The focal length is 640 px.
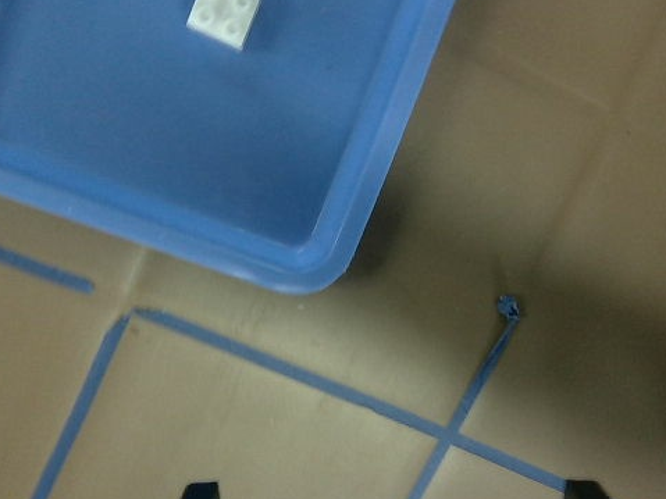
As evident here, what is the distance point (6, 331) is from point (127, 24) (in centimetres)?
21.9

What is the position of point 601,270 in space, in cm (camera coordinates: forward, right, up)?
(45.6, 19.2, -1.5)

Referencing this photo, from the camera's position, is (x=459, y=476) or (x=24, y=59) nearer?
(x=24, y=59)

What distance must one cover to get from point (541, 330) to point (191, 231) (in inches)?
10.10

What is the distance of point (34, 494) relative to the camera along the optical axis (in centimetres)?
46.4

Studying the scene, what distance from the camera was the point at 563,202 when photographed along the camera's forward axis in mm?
443

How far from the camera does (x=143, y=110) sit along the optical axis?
411 millimetres

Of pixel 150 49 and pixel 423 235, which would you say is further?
pixel 423 235

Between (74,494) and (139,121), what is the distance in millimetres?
272

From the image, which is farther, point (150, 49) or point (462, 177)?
point (462, 177)

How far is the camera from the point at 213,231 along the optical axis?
41.5 cm

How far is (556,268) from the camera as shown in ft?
1.487

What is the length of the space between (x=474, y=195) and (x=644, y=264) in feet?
0.450

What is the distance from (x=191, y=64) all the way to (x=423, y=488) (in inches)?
13.53

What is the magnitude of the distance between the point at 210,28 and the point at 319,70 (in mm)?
71

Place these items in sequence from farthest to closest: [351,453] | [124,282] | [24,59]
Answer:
[351,453] > [124,282] > [24,59]

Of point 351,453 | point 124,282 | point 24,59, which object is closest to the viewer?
point 24,59

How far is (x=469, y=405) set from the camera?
470 mm

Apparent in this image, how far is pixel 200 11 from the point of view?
0.393 m

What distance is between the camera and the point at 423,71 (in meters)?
0.374

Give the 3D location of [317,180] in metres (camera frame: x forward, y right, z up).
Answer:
(0.426, -0.010, 0.046)

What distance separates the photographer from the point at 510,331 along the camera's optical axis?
0.461 m

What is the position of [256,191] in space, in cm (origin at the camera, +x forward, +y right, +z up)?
(42.4, -5.0, 3.8)
